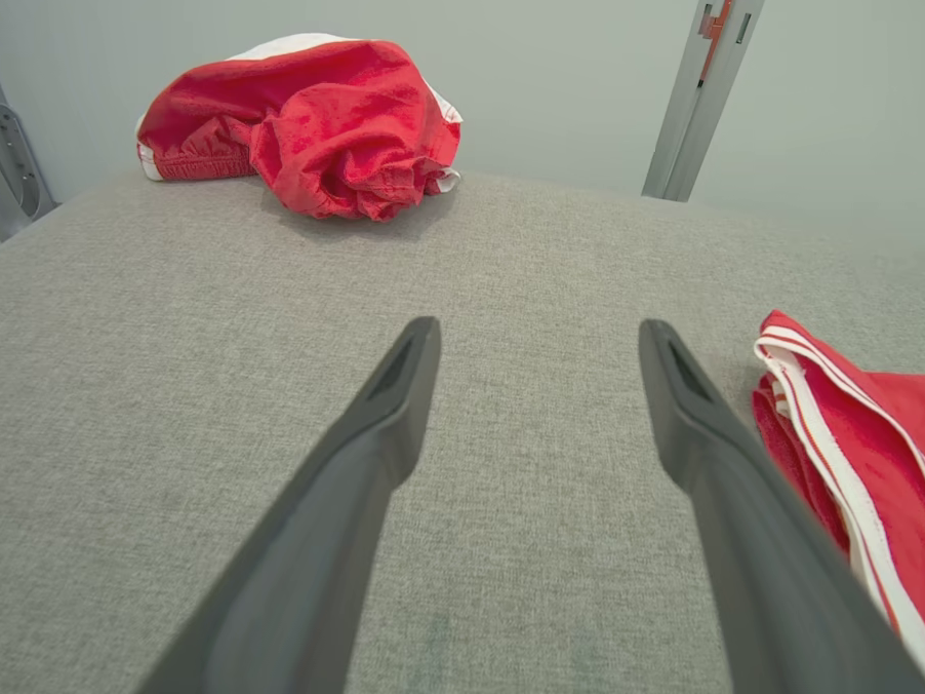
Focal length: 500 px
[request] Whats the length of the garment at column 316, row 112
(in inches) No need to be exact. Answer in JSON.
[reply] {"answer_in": 8}
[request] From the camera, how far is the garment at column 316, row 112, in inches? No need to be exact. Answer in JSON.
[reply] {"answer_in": 13}
